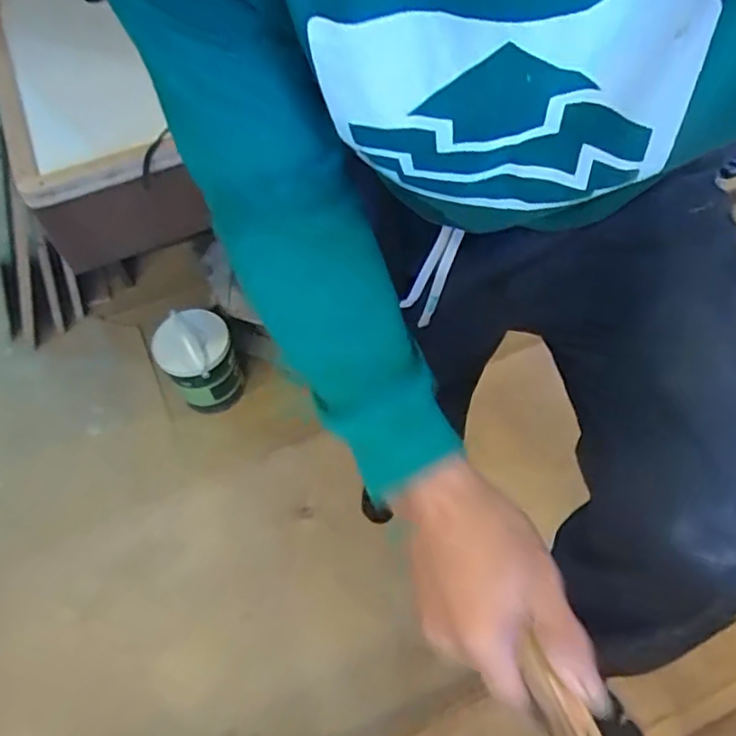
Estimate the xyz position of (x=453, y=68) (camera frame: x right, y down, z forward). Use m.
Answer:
(0.038, -0.133, 0.263)

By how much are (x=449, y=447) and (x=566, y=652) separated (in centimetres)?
13.0

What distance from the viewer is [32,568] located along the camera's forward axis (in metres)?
1.341

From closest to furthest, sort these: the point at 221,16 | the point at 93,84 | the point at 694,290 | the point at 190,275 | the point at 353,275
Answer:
the point at 221,16
the point at 353,275
the point at 694,290
the point at 93,84
the point at 190,275

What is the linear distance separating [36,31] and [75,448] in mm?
976

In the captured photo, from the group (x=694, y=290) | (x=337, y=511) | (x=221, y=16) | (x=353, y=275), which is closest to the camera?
(x=221, y=16)

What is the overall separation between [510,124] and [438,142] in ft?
0.121

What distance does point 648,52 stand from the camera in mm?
251

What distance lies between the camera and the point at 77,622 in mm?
1273

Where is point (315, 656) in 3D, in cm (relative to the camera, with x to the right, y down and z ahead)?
(-10.7, 58.7, 120.5)

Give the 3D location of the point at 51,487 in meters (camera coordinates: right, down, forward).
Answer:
(-0.804, 0.304, 1.505)

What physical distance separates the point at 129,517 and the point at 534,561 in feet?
4.208

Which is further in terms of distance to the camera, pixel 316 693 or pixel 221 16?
pixel 316 693

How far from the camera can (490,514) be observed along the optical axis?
1.162ft

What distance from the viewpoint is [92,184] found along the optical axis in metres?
0.861

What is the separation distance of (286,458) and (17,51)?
3.182 feet

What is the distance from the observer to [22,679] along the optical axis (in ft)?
3.969

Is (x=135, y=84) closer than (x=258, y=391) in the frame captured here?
Yes

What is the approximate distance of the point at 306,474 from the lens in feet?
4.649

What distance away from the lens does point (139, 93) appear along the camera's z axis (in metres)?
1.200

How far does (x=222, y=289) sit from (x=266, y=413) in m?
0.329

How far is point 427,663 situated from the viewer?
1176mm
